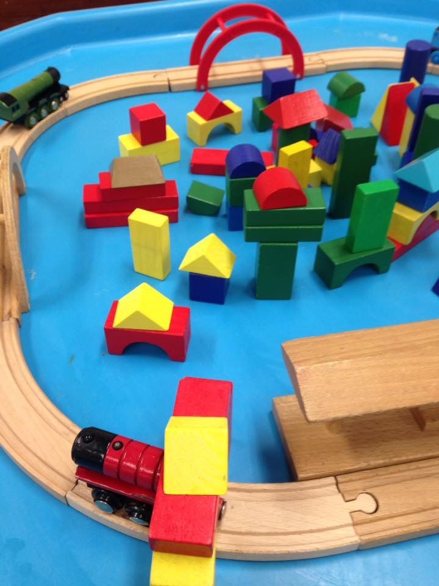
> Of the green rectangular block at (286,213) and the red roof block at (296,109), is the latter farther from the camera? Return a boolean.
True
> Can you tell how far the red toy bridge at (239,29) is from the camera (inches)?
32.6 inches
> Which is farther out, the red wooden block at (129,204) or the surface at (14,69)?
The surface at (14,69)
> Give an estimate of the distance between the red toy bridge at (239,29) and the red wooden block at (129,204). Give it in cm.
25.4 centimeters
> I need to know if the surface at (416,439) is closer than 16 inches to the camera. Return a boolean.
False
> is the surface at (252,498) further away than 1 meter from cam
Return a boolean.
False
